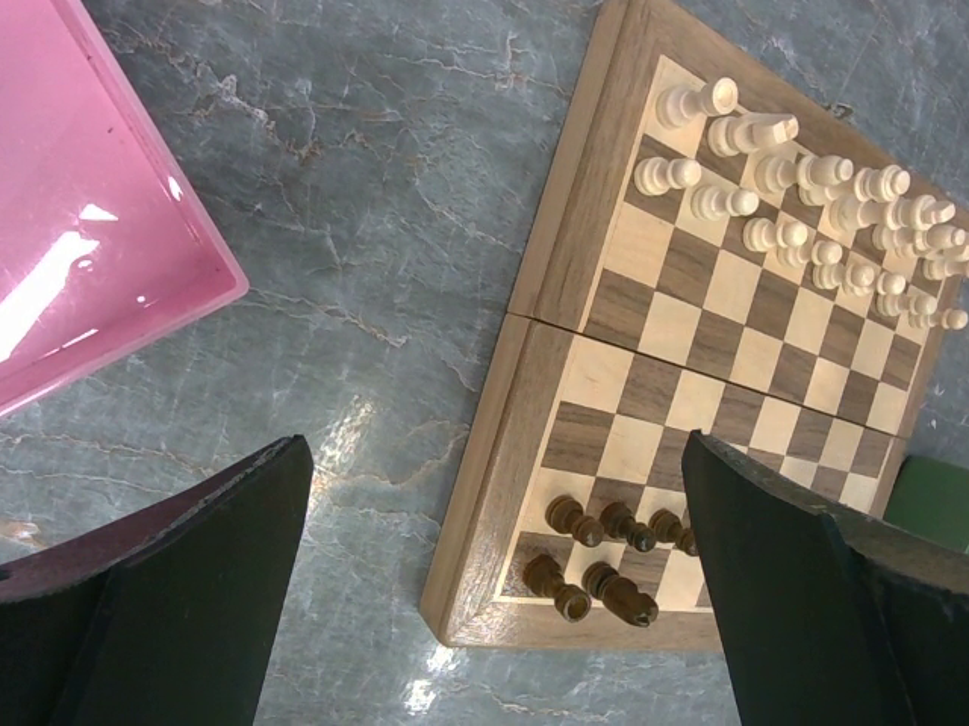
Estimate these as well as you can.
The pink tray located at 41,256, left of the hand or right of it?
Left for the pink tray located at 41,256.

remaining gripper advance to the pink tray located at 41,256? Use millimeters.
That'd be 75 mm.

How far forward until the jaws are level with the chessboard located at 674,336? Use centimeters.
12 cm forward.

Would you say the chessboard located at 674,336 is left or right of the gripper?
It's right for the chessboard located at 674,336.

